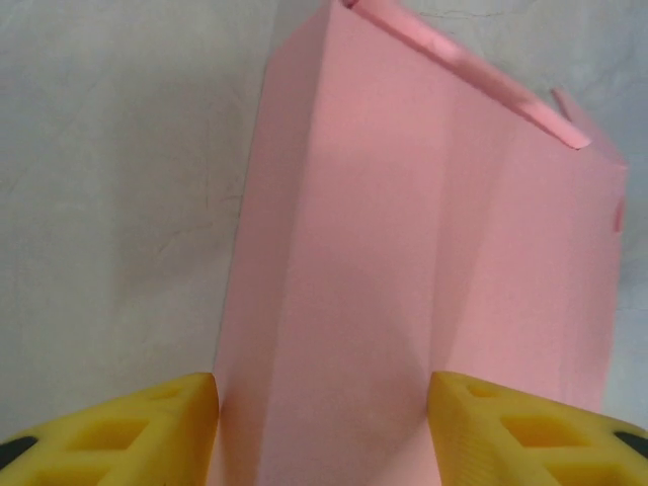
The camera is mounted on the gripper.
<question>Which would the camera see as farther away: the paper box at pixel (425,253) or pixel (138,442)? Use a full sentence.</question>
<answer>Of the pair the paper box at pixel (425,253) and pixel (138,442), the one farther out is the paper box at pixel (425,253).</answer>
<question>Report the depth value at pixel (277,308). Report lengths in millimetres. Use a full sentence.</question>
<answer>Looking through the camera, pixel (277,308) is about 79 mm away.</answer>
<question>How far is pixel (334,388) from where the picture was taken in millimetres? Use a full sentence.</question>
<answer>The depth at pixel (334,388) is 82 mm.</answer>
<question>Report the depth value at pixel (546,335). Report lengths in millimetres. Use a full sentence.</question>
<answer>Pixel (546,335) lies at roughly 128 mm from the camera.</answer>
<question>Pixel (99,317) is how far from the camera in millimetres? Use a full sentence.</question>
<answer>Pixel (99,317) is at a depth of 92 mm.</answer>
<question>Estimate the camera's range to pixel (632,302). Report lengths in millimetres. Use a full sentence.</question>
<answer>The camera is separated from pixel (632,302) by 257 mm.</answer>
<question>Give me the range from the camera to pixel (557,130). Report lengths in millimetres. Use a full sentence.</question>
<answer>The z-distance from the camera to pixel (557,130) is 126 mm.</answer>
